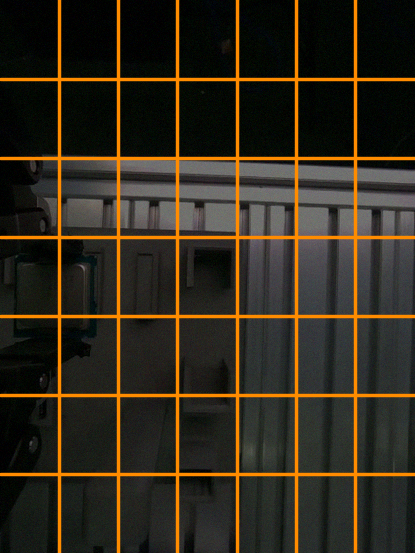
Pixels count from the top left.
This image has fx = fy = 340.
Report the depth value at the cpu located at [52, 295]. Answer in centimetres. 15.0
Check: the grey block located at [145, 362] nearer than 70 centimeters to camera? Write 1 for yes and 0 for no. 1
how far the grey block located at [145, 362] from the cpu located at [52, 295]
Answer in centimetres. 15.7
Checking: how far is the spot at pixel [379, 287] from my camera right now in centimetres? 30.9
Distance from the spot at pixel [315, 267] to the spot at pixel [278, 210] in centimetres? 6.0
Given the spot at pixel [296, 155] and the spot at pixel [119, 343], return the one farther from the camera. spot at pixel [296, 155]
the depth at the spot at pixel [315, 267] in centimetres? 30.6
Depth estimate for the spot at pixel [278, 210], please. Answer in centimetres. 30.6
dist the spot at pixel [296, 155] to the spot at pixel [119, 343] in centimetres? 107.4
